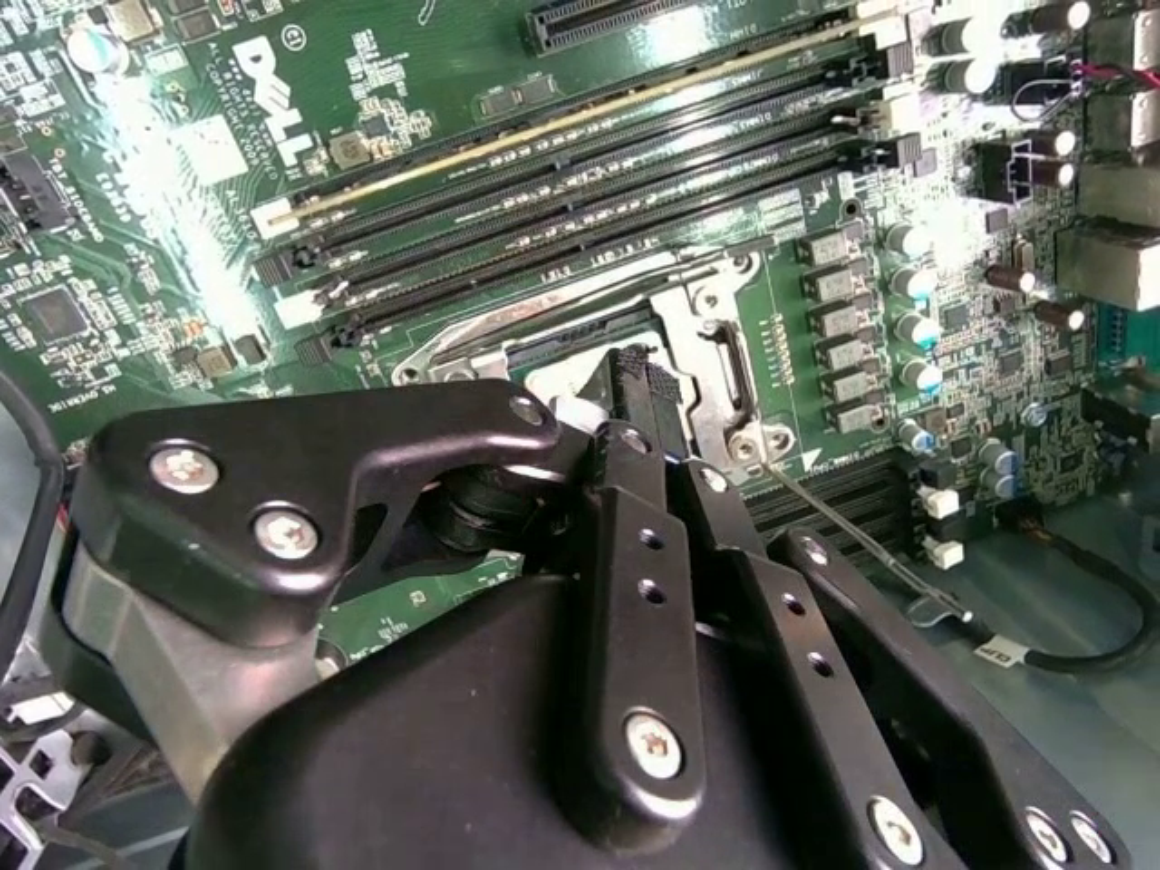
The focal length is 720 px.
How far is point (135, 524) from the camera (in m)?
0.067
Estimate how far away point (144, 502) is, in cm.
6.8
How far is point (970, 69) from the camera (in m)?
0.172
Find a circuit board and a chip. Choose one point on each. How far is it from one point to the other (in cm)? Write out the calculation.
Circuit board: at (178, 116), depth ~ 16.0 cm
Chip: at (55, 316), depth ~ 17.3 cm
Offset across the image ~ 5.7 cm
Depth offset = 17.3 - 16.0 = 1.3 cm
Distance = sqrt(offset across the image**2 + depth offset**2) = sqrt(5.7**2 + 1.3**2) = 5.8 cm
